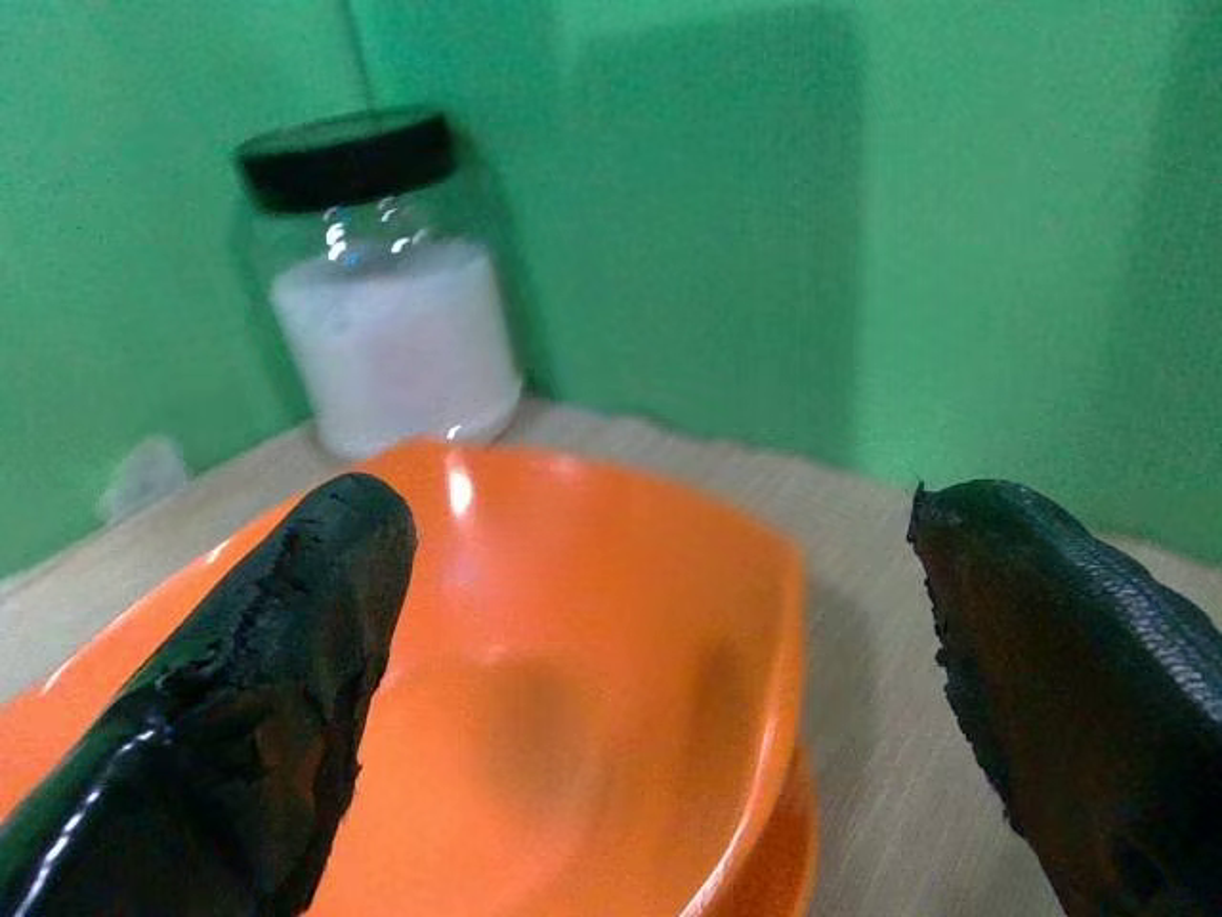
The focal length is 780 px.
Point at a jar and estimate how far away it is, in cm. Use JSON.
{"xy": [371, 253], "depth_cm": 33.0}
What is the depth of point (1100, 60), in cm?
20.1
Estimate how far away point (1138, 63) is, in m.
0.197
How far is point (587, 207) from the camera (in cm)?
34.7
